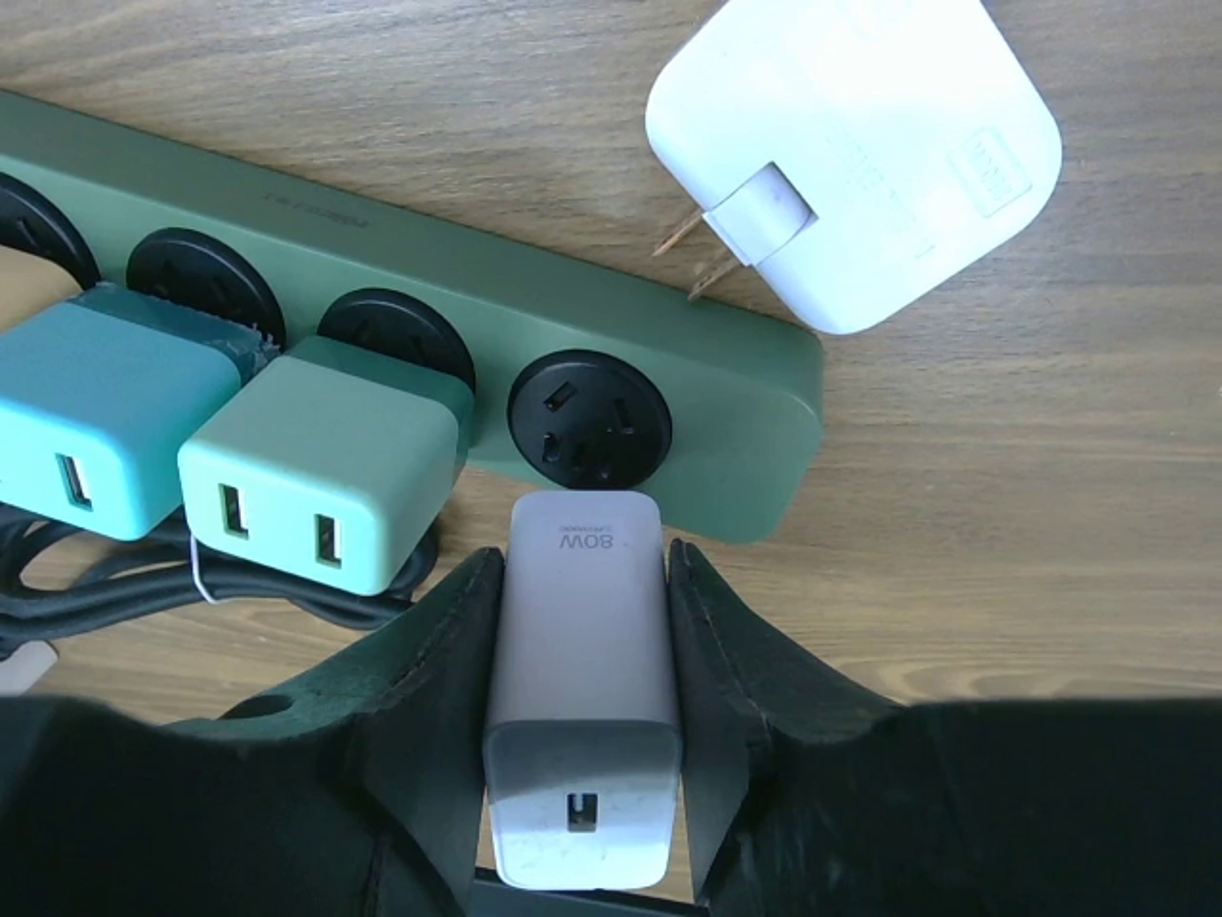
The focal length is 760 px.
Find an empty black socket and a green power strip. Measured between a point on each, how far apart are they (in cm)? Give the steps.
Empty black socket: pixel (592, 415), depth ≈ 16.3 cm
Green power strip: pixel (764, 411), depth ≈ 15.7 cm
Offset across the image ≈ 3.6 cm
Depth offset = 16.3 - 15.7 = 0.6 cm
Straight-line distance = √(offset across the image² + depth offset²) = √(3.6² + 0.6²) = 3.6 cm
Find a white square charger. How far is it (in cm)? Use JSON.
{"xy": [850, 153], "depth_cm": 13.3}
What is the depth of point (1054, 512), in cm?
19.0
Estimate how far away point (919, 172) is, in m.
0.13
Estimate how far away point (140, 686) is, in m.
0.35
